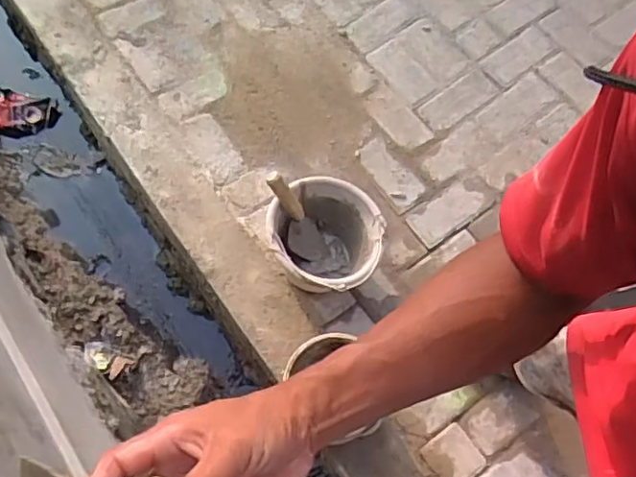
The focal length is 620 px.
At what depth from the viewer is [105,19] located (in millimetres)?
1525

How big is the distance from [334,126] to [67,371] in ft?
2.554

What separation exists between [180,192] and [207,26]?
0.461m

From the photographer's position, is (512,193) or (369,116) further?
(369,116)

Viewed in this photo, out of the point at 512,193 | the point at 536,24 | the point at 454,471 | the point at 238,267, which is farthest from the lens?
the point at 536,24

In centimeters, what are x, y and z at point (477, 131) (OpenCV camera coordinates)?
(36.7, -24.6, 141.4)

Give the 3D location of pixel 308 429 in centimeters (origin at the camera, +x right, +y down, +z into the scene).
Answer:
(-0.6, 11.8, 38.1)

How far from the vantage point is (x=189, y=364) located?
5.126 ft

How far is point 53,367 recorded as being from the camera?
1.114 m

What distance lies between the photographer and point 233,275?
51.43 inches

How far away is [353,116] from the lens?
4.755 ft

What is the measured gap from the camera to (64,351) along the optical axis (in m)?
1.207

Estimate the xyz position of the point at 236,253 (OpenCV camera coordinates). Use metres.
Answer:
(-0.175, 0.032, 1.321)

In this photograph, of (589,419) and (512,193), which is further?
(589,419)

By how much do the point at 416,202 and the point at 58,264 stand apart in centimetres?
94.7

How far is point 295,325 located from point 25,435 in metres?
0.558

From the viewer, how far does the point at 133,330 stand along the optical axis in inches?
61.90

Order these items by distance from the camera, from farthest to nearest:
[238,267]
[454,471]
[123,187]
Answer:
[123,187] > [238,267] > [454,471]

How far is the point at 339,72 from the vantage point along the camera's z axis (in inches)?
58.37

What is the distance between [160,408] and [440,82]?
1.041 m

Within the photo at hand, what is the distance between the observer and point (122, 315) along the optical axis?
157.8cm

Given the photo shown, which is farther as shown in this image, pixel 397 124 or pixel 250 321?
pixel 397 124

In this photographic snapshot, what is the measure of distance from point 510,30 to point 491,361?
1241mm
